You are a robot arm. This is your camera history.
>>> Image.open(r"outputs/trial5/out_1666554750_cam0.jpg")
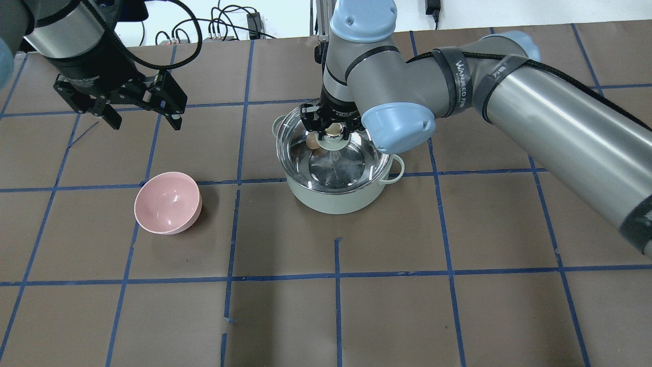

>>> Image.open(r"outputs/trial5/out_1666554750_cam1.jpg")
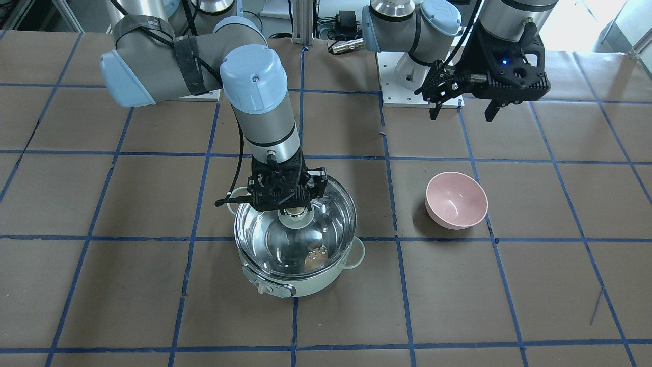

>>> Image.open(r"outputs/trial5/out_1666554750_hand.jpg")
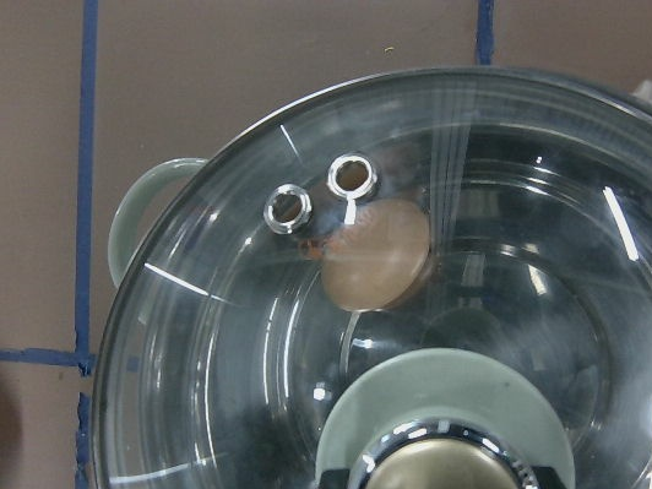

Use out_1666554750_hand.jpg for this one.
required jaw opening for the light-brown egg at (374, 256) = 0.056 metres.
